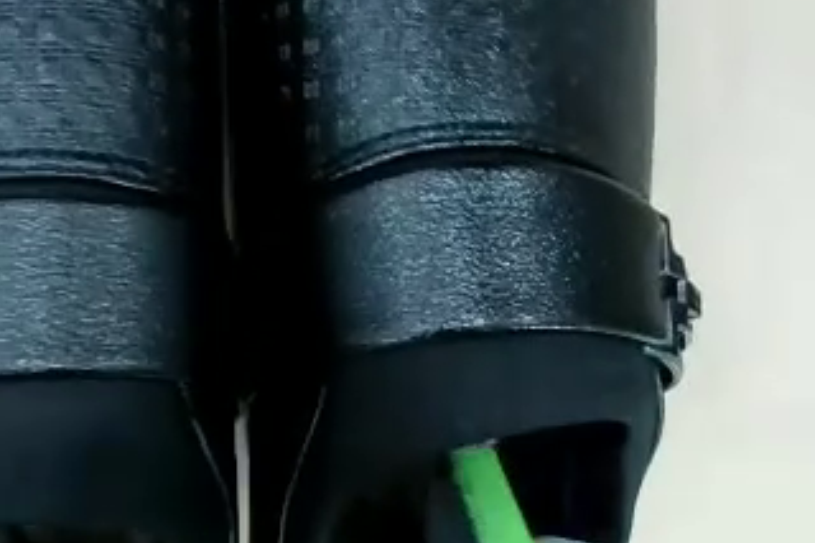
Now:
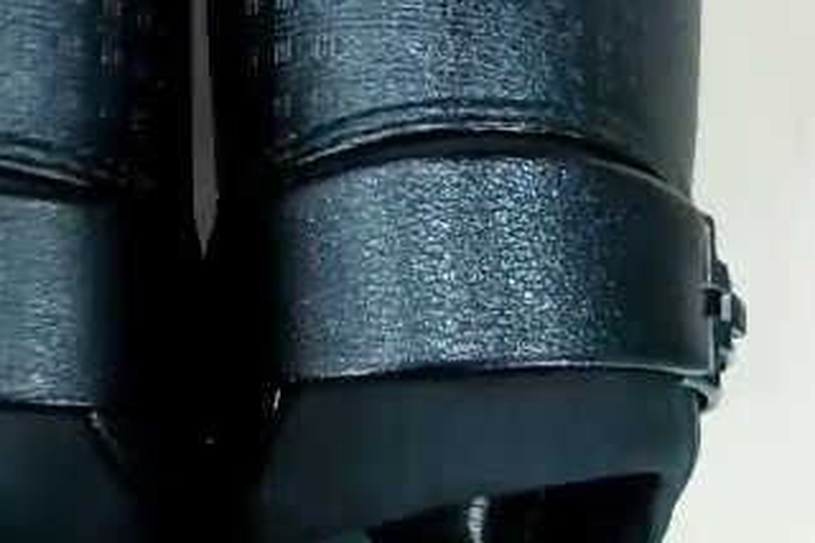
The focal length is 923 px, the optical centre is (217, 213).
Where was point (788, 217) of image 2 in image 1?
[706, 170]
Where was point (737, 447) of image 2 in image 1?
hidden
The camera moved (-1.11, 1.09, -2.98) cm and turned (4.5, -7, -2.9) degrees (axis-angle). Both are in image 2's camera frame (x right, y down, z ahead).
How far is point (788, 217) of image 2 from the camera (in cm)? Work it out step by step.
Same point in image 1: (706, 170)
Lens distortion: too large to triangulate
Depth: about 22.5 cm
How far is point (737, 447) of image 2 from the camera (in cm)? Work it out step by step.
Same point in image 1: hidden, so can't triangulate
Depth: about 24.8 cm
